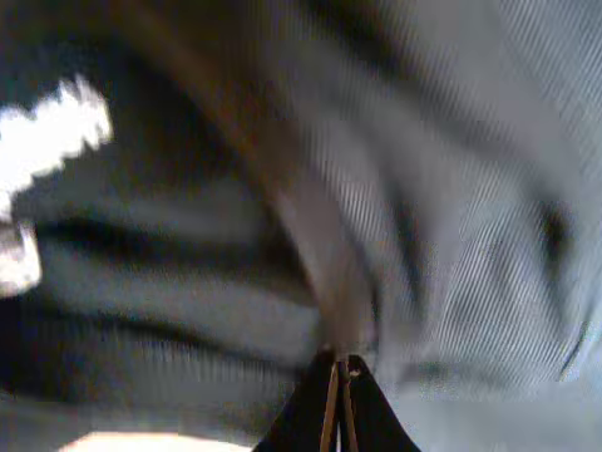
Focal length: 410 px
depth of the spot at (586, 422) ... 153 mm
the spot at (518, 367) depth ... 119 mm
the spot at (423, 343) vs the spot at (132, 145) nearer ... the spot at (132, 145)
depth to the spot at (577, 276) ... 107 mm
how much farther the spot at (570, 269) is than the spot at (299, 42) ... 26 mm
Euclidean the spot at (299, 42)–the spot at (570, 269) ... 92 mm
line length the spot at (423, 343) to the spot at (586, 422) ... 103 mm
